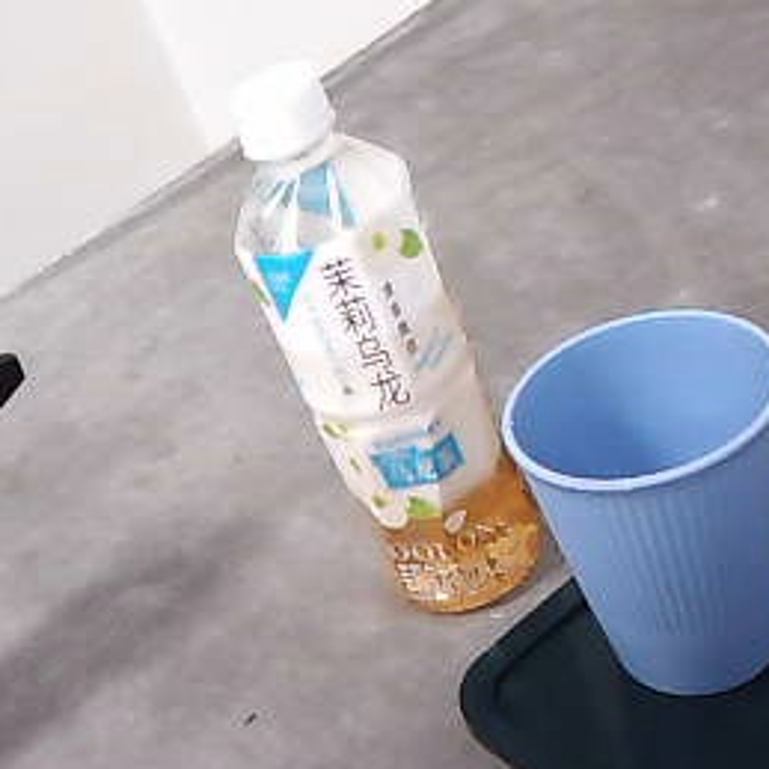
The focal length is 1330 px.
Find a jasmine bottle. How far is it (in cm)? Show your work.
Location: (384, 390)
Endpoints: (292, 372), (456, 309)
Span in the image = √((456 - 292)² + (372 - 309)²) = 176 px
True span ≈ 5.7 cm
Distance = focal length × true span / span in the image = 1330 × 5.7 / 176 = 43.1 cm
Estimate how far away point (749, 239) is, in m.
0.628
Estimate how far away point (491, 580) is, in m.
0.500
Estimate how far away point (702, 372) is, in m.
0.419
